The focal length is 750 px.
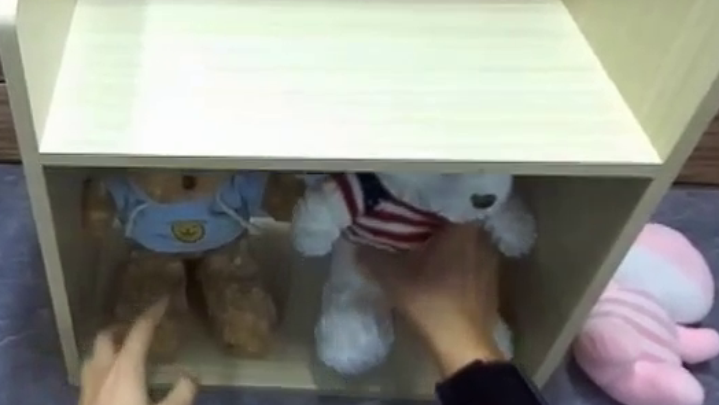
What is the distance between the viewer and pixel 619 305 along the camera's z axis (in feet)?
2.425

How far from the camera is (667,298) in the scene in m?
0.767

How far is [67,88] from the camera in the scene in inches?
18.88

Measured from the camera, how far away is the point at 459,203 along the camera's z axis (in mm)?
586

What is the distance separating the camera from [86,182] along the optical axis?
618 mm

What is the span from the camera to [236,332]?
65.9 cm

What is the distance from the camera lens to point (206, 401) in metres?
0.663

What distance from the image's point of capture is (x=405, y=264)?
2.082ft

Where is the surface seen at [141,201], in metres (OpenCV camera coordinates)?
(-0.187, 0.001, 0.634)

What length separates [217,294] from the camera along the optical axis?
66.9 cm
